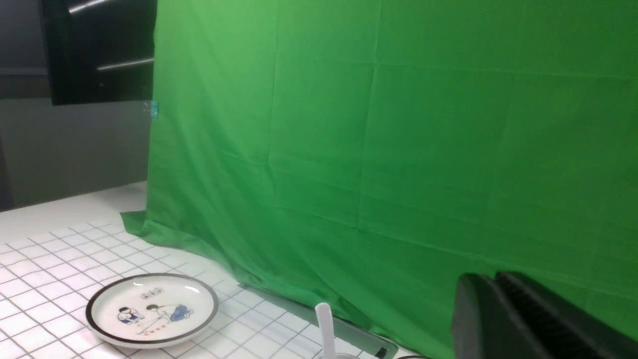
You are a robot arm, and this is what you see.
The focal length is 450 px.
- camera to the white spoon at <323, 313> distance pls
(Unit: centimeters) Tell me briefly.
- About 54.3 centimeters.
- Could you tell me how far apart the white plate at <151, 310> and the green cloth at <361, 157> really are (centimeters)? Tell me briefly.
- Approximately 40.7 centimeters.
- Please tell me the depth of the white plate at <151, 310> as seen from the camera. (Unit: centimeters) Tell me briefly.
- I'd say 71.1 centimeters.
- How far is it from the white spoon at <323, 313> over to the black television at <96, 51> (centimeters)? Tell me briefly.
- Estimated: 83.9 centimeters.
